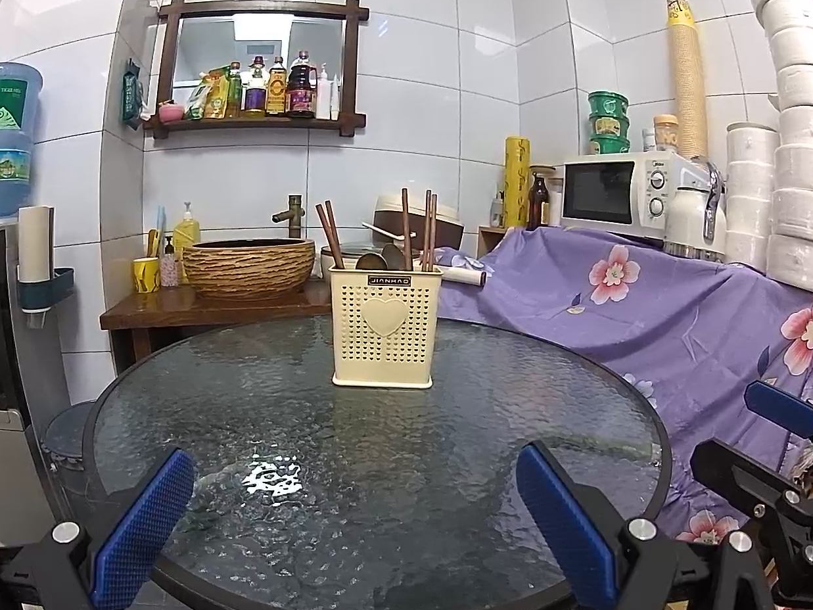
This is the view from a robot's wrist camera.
Find the distance between the woven basin at 256,269 and the purple floral cloth at 687,330. Answer in inches. Just the number.
40.0
Quick check: width of the cream utensil holder at 384,316? Answer in inches. Just the number.
5.2
Looking at this photo, what's the depth of the woven basin at 256,269? Answer in inches. Just the number.
38.7
